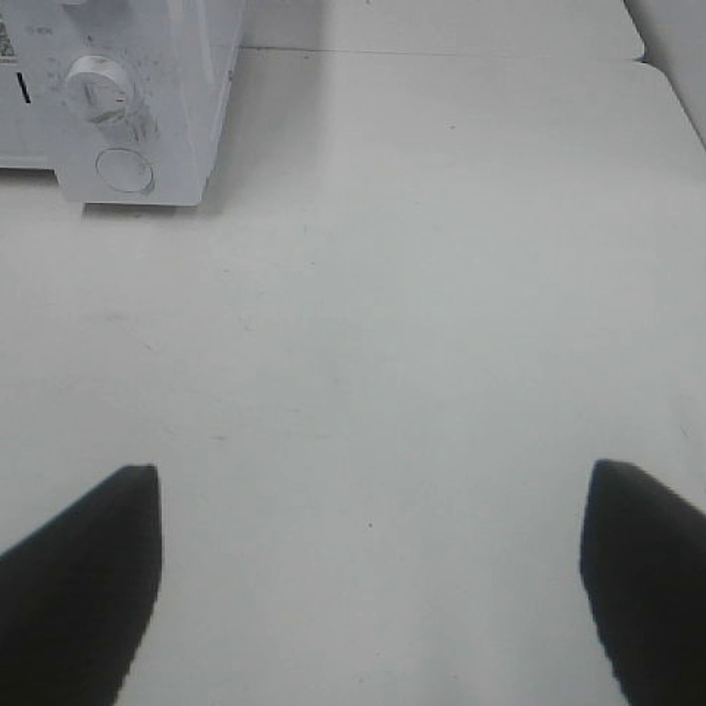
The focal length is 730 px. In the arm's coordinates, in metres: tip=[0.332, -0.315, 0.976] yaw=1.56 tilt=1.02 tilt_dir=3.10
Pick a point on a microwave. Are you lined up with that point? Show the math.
Microwave: at (125, 103)
Spot straight below the gripper: below the picture
Offset right in the picture ≈ -0.129 m
Offset up in the picture ≈ 0.318 m
Picture right, in the arm's axes = (cos(yaw), sin(yaw)) = (cos(1.56), sin(1.56)) = (0.011, 1.000)
Picture up, in the arm's axes = (-sin(yaw), cos(yaw)) = (-1.000, 0.011)
Move = offset right × picture right + offset up × picture up = -0.129 × (0.011, 1.000) + 0.318 × (-1.000, 0.011) = (-0.319, -0.126) m
New position = tip + move = (0.332, -0.315) + (-0.319, -0.126) = (0.013, -0.441) m
Length of the move = √((-0.319)² + (-0.126)²) = 0.343 m
Lined up (within 0.02 m)? 0.343 ≥ 0.02, so no
